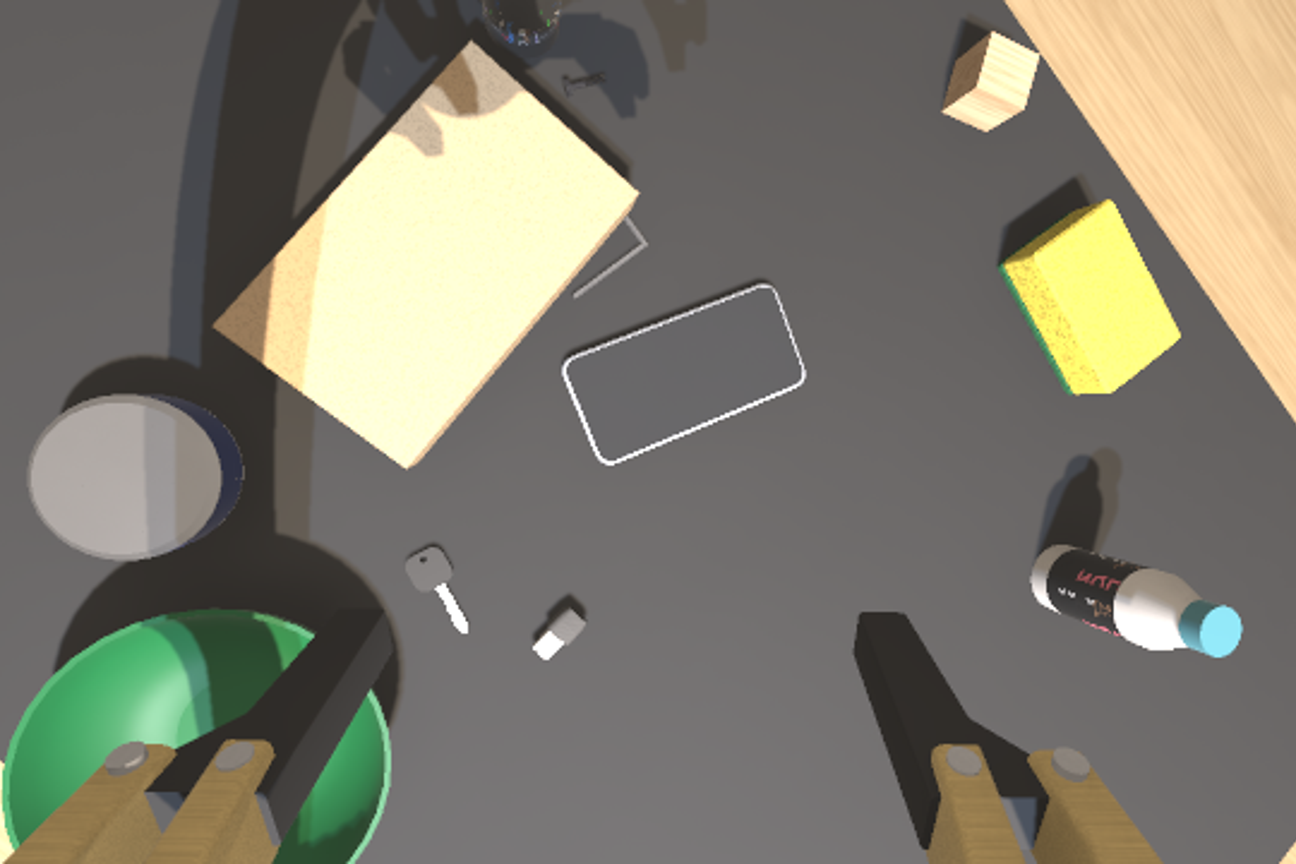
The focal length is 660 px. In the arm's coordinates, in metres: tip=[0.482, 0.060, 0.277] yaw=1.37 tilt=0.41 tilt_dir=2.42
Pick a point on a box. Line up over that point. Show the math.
Box: at (430, 258)
Going straight down, the gripper lands at: (563, 471)
Error right in the picture: about -0.072 m
Error up in the picture: about 0.121 m
Picture right, in the arm's axes = (cos(yaw), sin(yaw)) = (cos(1.37), sin(1.37)) = (0.199, 0.980)
Picture up, in the arm's axes = (-sin(yaw), cos(yaw)) = (-0.980, 0.199)
Move = error right * picture right + error up * picture up = -0.072 * (0.199, 0.980) + 0.121 * (-0.980, 0.199) = (-0.133, -0.046) m
Goal = tip + move = (0.482, 0.060) + (-0.133, -0.046) = (0.349, 0.014) m
Length of the move = sqrt((-0.133)^2 + (-0.046)^2) = 0.141 m
Lined up already (within 0.02 m)? 0.141 >= 0.02, so no
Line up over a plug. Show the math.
Plug: at (560, 630)
Going straight down, the gripper lands at: (563, 471)
Error right in the picture: about -0.002 m
Error up in the picture: about -0.096 m
Picture right, in the arm's axes = (cos(yaw), sin(yaw)) = (cos(1.37), sin(1.37)) = (0.199, 0.980)
Picture up, in the arm's axes = (-sin(yaw), cos(yaw)) = (-0.980, 0.199)
Move = error right * picture right + error up * picture up = -0.002 * (0.199, 0.980) + (-0.096) * (-0.980, 0.199) = (0.094, -0.021) m
Goal = tip + move = (0.482, 0.060) + (0.094, -0.021) = (0.576, 0.039) m
Length of the move = sqrt(0.094^2 + (-0.021)^2) = 0.096 m
Lined up already (within 0.02 m)? 0.096 >= 0.02, so no
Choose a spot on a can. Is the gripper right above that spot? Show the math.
Can: at (135, 476)
Going straight down, the gripper lands at: (563, 471)
Error right in the picture: about -0.214 m
Error up in the picture: about 0.004 m
Picture right, in the arm's axes = (cos(yaw), sin(yaw)) = (cos(1.37), sin(1.37)) = (0.199, 0.980)
Picture up, in the arm's axes = (-sin(yaw), cos(yaw)) = (-0.980, 0.199)
Move = error right * picture right + error up * picture up = -0.214 * (0.199, 0.980) + 0.004 * (-0.980, 0.199) = (-0.047, -0.209) m
Goal = tip + move = (0.482, 0.060) + (-0.047, -0.209) = (0.435, -0.149) m
Length of the move = sqrt((-0.047)^2 + (-0.209)^2) = 0.214 m
Lined up (within 0.02 m)? 0.214 >= 0.02, so no
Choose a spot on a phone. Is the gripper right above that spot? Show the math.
Phone: at (682, 373)
Going straight down, the gripper lands at: (563, 471)
Error right in the picture: about 0.075 m
Error up in the picture: about 0.063 m
Picture right, in the arm's axes = (cos(yaw), sin(yaw)) = (cos(1.37), sin(1.37)) = (0.199, 0.980)
Picture up, in the arm's axes = (-sin(yaw), cos(yaw)) = (-0.980, 0.199)
Move = error right * picture right + error up * picture up = 0.075 * (0.199, 0.980) + 0.063 * (-0.980, 0.199) = (-0.047, 0.086) m
Goal = tip + move = (0.482, 0.060) + (-0.047, 0.086) = (0.435, 0.146) m
Length of the move = sqrt((-0.047)^2 + 0.086^2) = 0.098 m
Lined up (within 0.02 m)? 0.098 >= 0.02, so no
